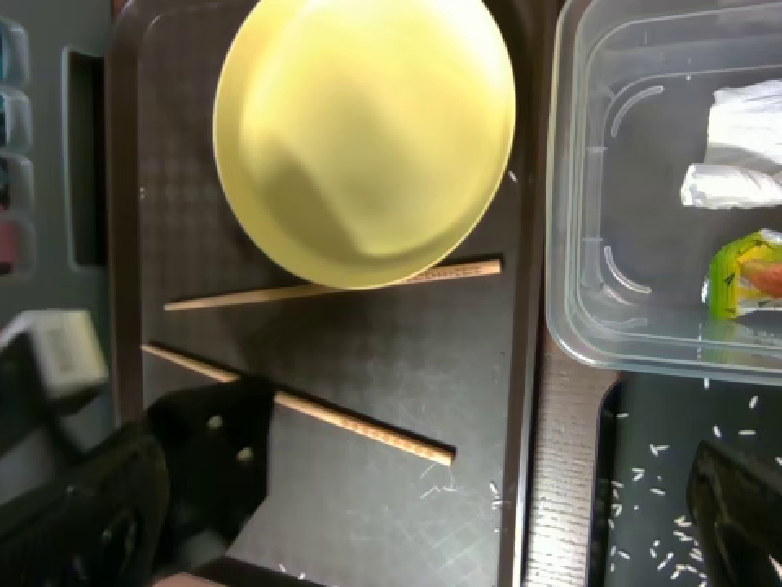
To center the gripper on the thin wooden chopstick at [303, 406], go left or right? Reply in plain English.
To line up with the thin wooden chopstick at [303, 406], the gripper must shift left.
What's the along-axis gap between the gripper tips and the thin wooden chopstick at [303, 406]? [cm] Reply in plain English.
Looking down the gripper's axis, the fingertips are behind the thin wooden chopstick at [303, 406] by 21.0 centimeters.
